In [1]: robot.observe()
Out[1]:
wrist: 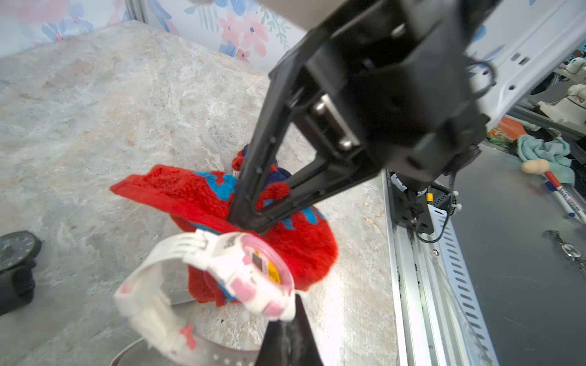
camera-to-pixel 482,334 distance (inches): 10.4
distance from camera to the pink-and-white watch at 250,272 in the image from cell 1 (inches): 2.7
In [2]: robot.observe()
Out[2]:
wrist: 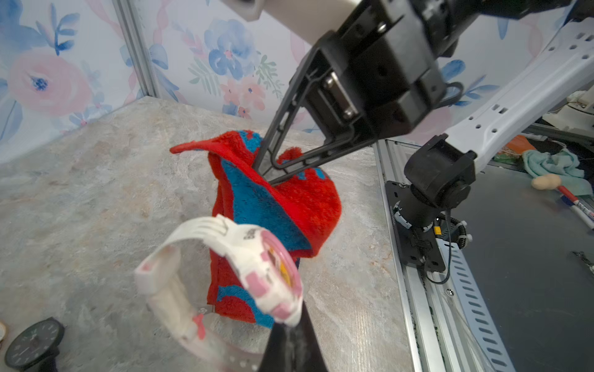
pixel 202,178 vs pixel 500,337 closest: pixel 500,337
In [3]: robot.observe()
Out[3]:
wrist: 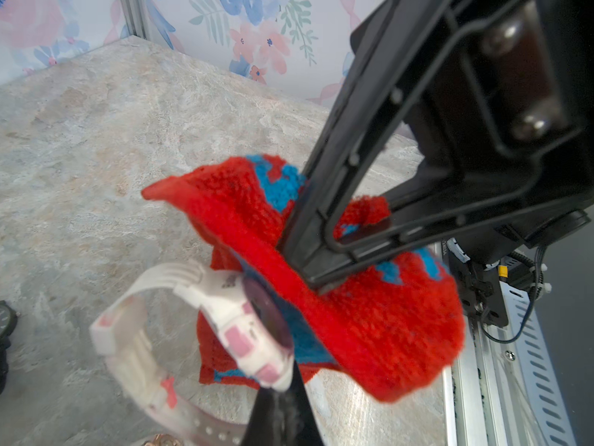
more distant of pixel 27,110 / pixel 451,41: pixel 27,110
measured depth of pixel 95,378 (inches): 7.6
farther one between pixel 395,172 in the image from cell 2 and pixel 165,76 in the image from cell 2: pixel 165,76 in the image from cell 2
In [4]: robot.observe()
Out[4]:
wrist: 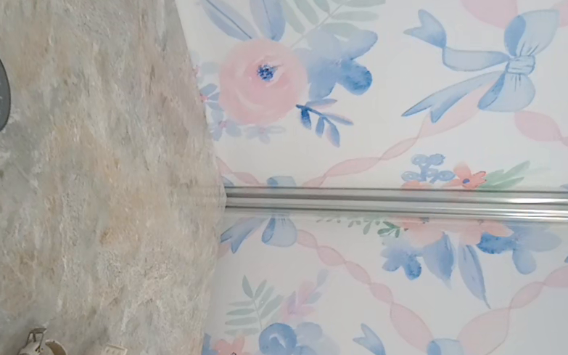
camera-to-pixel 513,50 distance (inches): 25.4
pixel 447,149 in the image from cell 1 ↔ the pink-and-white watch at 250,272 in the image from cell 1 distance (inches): 3.3
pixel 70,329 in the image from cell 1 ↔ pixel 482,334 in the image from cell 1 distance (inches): 17.9
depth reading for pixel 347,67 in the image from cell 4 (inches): 26.3
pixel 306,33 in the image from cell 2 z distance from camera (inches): 5.5
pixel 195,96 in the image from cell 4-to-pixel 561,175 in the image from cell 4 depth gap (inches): 6.6
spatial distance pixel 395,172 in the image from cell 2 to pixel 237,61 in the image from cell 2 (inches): 20.0
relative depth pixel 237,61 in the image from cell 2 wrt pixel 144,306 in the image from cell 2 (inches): 12.8
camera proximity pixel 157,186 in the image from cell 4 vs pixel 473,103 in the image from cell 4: pixel 157,186 in the image from cell 4
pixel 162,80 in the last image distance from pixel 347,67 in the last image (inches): 9.8
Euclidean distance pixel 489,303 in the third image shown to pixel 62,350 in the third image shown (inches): 18.0
